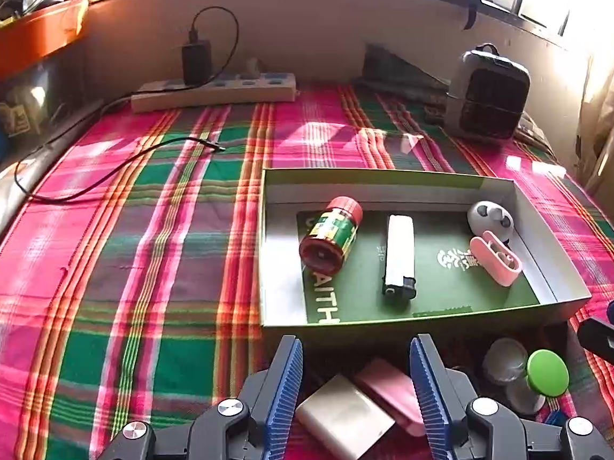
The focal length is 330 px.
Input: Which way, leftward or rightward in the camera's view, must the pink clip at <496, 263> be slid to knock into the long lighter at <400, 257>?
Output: Leftward.
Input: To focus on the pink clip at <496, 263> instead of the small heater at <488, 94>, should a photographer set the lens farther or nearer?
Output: Nearer.
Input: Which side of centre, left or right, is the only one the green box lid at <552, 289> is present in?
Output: Right.
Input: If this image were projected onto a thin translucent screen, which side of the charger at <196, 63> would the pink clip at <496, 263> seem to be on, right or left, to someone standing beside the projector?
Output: Right.
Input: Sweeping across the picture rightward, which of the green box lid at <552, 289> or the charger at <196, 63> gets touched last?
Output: The green box lid.
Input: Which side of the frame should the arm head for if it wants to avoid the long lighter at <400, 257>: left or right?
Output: Left.
